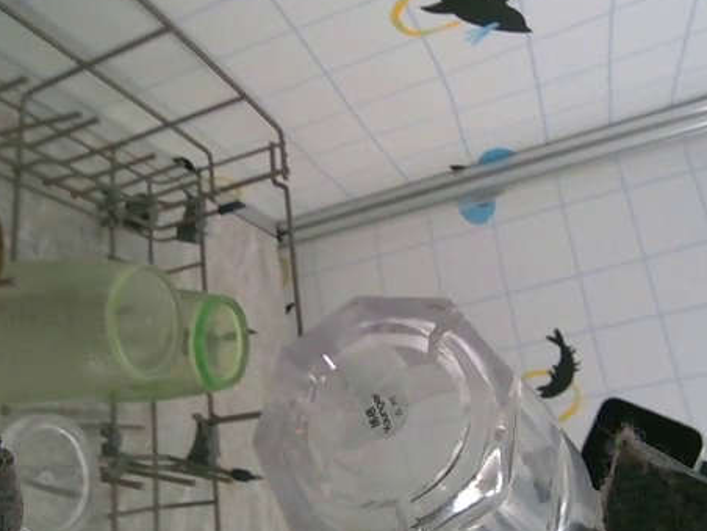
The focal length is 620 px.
More than 10 cm between the camera and the spot at column 513, row 389? Answer yes or no.
Yes.
Estimate the distance that separates the spot at column 513, row 389 and the spot at column 640, row 303. A rough figure will do. Tell me briefly.
I'd say 67 cm.
From where the camera is, is the spot at column 415, row 310 the more distant one compared to the spot at column 653, row 306? Answer yes or no.
No.
Does the spot at column 640, row 303 or the spot at column 537, row 431 sit farther from the camera? Tell me briefly.
The spot at column 640, row 303 is more distant.
Distance of the spot at column 143, row 326 from camera < 20 cm? Answer yes or no.
No.
Find the depth of the spot at column 645, row 282. A rough figure will do. Tell me briefly.
About 75 cm from the camera.
Give me the direct distance from the spot at column 415, row 310 to the spot at column 645, row 282. A rough figure will do. Tell me briefly.
The distance is about 68 cm.
